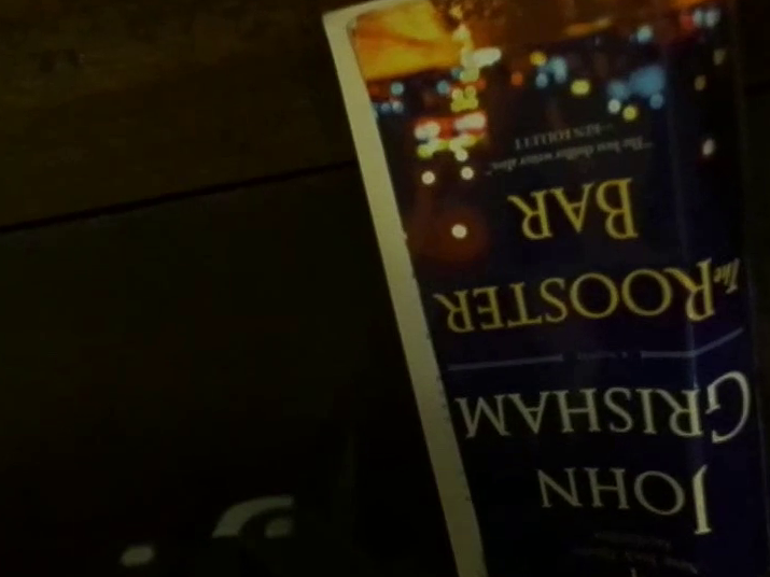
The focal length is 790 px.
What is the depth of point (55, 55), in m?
0.266
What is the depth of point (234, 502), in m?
0.322
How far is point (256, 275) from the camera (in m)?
0.281
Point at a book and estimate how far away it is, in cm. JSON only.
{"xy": [541, 81], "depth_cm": 20.8}
